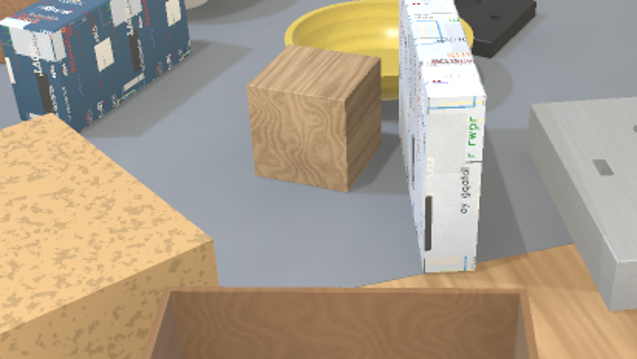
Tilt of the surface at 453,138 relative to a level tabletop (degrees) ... 90
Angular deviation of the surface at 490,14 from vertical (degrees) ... 88
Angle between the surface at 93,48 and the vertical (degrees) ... 0
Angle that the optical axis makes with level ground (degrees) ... 31
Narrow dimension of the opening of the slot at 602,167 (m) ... 0.005
